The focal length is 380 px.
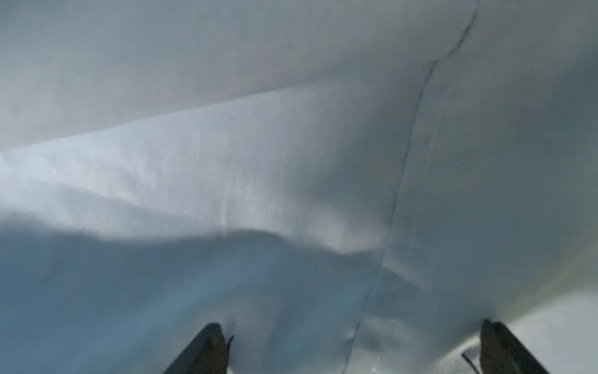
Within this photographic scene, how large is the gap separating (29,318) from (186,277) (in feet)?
0.131

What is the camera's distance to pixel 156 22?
0.081m

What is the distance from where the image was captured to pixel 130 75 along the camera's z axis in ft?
0.283

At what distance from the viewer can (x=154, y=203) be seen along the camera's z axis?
0.100m

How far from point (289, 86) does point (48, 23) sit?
0.052 m

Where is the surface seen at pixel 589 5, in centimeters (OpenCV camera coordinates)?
(6.2, -3.6, 6.9)

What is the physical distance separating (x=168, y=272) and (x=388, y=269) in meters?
0.056

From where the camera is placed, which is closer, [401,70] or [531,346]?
[401,70]

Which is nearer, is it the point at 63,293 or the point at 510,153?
the point at 510,153

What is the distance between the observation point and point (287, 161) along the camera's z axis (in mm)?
92

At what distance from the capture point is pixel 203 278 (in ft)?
0.340

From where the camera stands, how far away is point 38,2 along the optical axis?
0.083 m

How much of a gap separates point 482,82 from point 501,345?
0.055m

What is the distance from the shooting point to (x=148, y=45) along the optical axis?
83 millimetres

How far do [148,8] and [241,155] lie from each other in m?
0.036

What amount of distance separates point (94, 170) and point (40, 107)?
0.017 metres

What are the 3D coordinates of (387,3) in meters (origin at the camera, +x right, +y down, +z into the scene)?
(0.019, -0.036, 0.074)

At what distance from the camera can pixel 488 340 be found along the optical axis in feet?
0.287

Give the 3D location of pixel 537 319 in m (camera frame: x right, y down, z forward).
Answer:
(0.068, 0.035, 0.105)

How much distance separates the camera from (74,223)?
10.3cm
